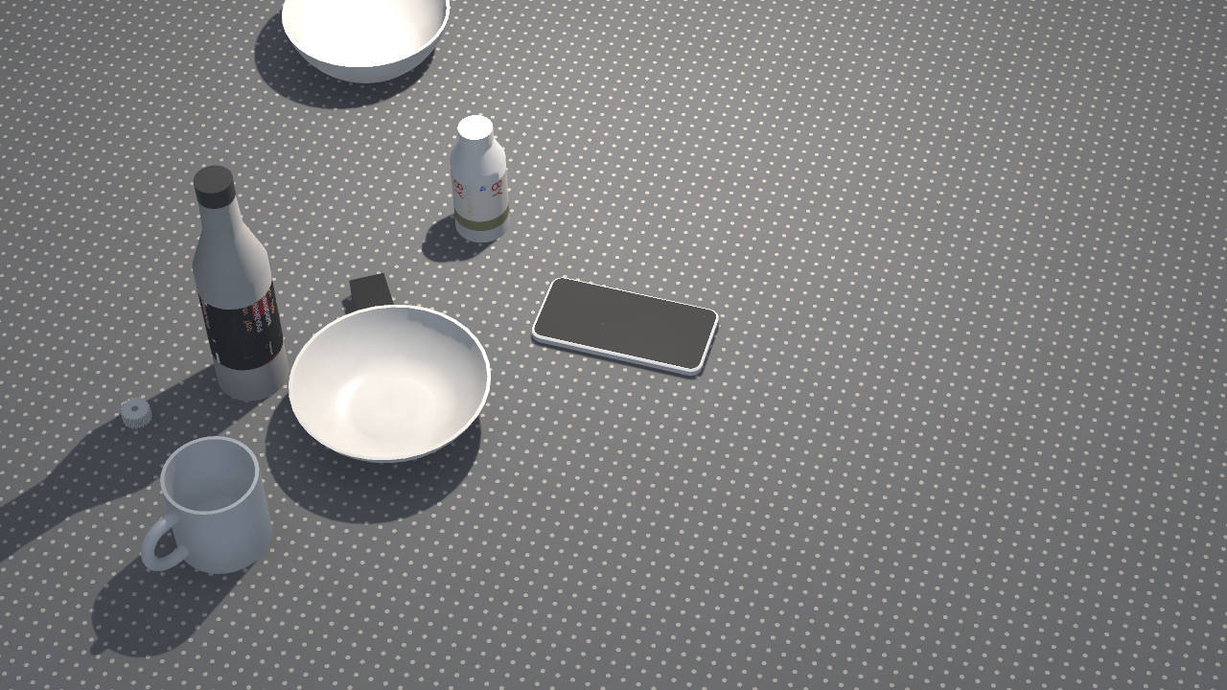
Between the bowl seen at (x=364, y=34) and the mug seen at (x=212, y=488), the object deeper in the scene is the bowl.
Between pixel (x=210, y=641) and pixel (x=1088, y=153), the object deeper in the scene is pixel (x=1088, y=153).
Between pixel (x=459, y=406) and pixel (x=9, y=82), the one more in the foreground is pixel (x=459, y=406).
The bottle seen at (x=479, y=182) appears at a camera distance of 1.87 metres.
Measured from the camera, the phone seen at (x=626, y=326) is 1.85 metres away.
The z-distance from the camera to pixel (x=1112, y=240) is 1.93 metres.
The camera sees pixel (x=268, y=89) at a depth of 2.06 metres.
